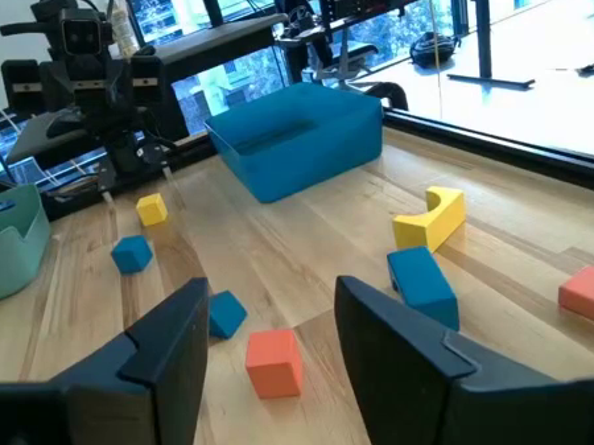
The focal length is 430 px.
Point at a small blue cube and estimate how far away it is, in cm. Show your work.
Position in the image: (132, 252)
Edges: (115, 263), (148, 246)
Apparent span = √((148 − 115)² + (263 − 246)²) = 37 px
True span ≈ 3.9 cm
Distance from the camera = focal length × true span / apparent span = 430 × 3.9 / 37 = 45.3 cm
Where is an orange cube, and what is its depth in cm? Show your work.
Position in the image: (273, 357)
Edges: (273, 330), (273, 398)
Apparent span = 398 − 330 = 68 px
True span ≈ 4.2 cm
Distance from the camera = focal length × true span / apparent span = 430 × 4.2 / 68 = 26.6 cm
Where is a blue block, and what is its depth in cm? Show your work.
Position in the image: (226, 309)
Edges: (228, 292), (228, 337)
Apparent span = 337 − 292 = 45 px
True span ≈ 3.5 cm
Distance from the camera = focal length × true span / apparent span = 430 × 3.5 / 45 = 33.4 cm
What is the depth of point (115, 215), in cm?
63.9
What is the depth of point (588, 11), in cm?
349.4
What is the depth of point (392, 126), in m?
0.604
